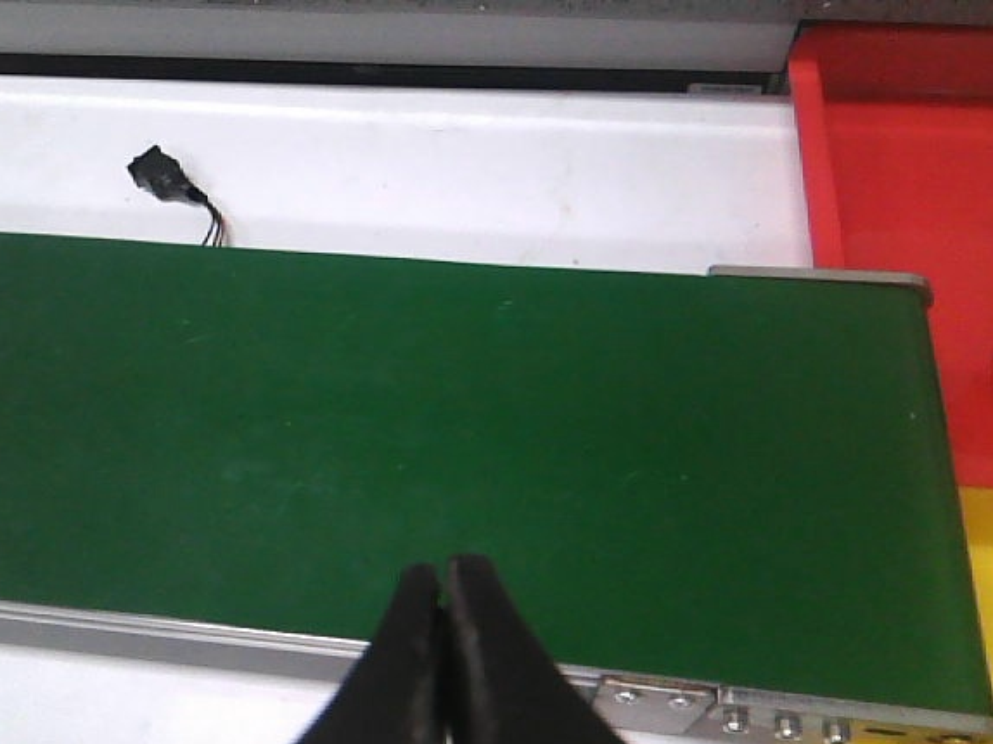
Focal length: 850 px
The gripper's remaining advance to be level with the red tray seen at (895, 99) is 14.4 in.
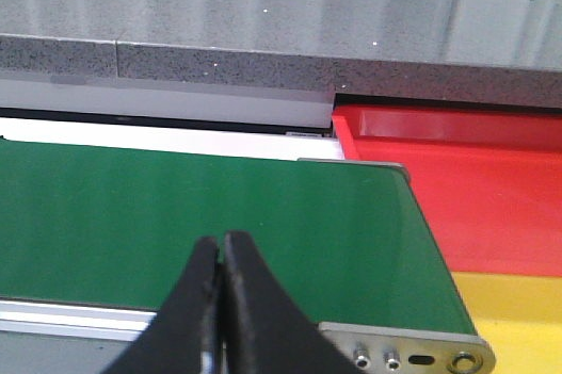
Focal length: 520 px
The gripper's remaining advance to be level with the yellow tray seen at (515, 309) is 7.0 in.
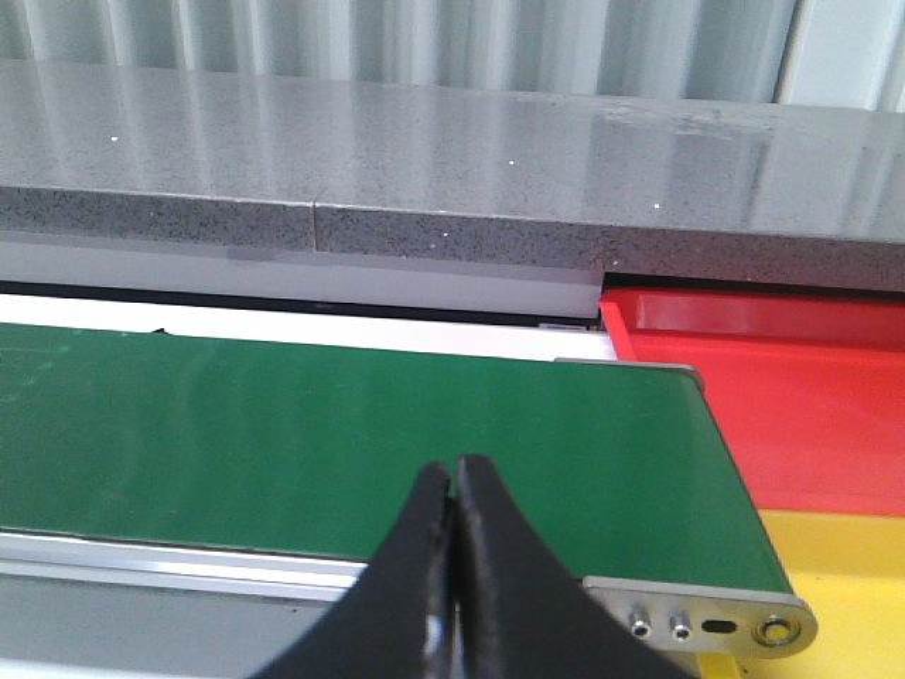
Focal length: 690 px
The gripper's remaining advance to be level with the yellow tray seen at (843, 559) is 7.0 in.
